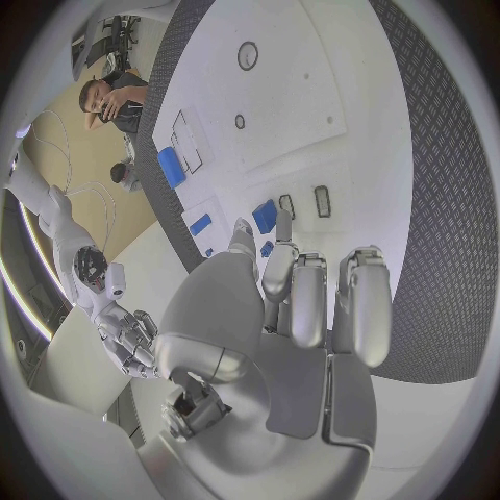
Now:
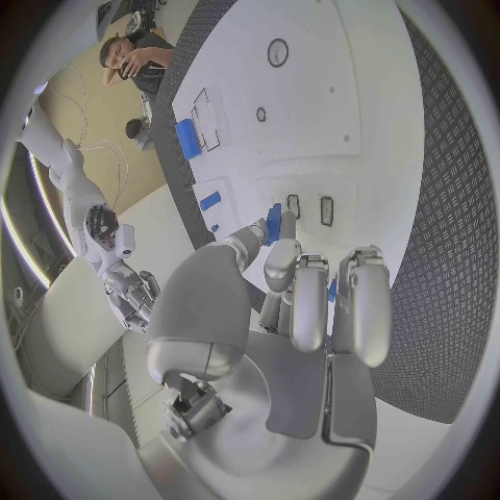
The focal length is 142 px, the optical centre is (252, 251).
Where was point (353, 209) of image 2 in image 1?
[349, 192]
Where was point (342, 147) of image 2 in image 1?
[326, 130]
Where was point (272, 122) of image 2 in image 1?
[251, 126]
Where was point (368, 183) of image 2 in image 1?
[359, 160]
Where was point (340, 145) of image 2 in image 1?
[324, 129]
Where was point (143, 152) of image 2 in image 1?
[131, 193]
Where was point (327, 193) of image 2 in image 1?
[320, 182]
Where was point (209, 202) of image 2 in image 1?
[200, 226]
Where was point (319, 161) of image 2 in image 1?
[305, 152]
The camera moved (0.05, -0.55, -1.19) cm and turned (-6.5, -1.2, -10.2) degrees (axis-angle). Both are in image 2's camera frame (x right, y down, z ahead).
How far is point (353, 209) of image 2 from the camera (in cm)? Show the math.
In image 1: (349, 192)
Lens distortion: too large to triangulate
Depth by eye ≈ 10.2 cm
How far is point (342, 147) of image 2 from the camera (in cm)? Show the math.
In image 1: (326, 130)
Lens distortion: too large to triangulate
Depth by eye ≈ 8.4 cm
